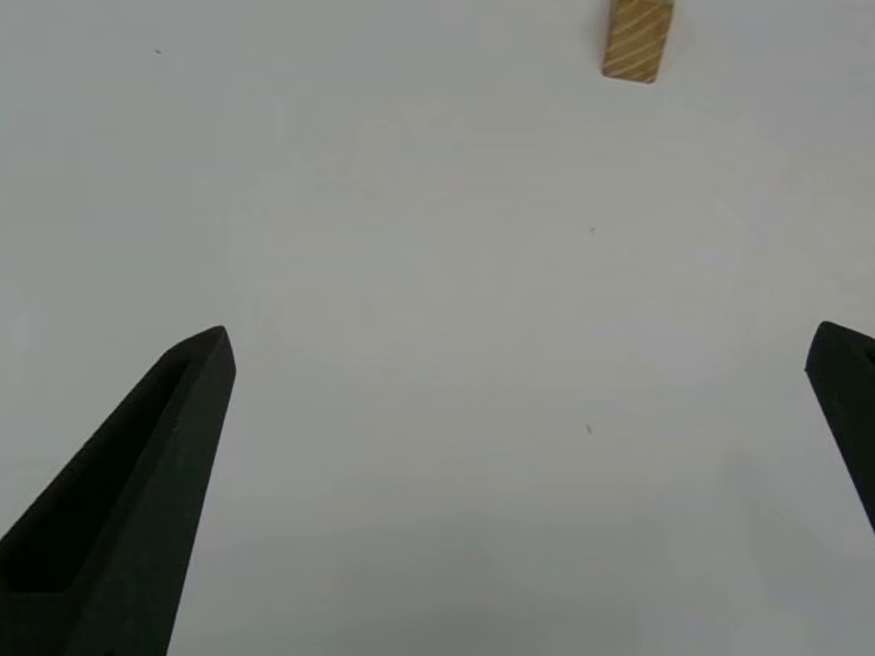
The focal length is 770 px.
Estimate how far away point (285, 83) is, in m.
0.345
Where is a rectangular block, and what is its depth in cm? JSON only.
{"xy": [640, 11], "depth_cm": 32.8}
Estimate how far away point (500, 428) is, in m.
0.340
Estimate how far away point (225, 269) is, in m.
0.340
